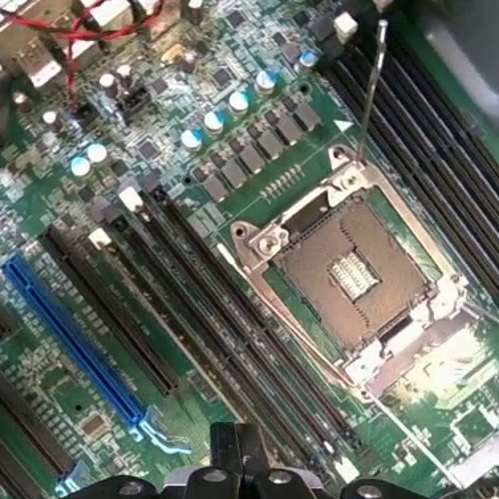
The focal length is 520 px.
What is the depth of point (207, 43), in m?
0.232
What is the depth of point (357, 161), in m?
0.229
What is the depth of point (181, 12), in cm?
23.0
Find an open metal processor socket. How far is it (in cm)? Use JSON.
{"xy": [355, 278], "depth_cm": 23.7}
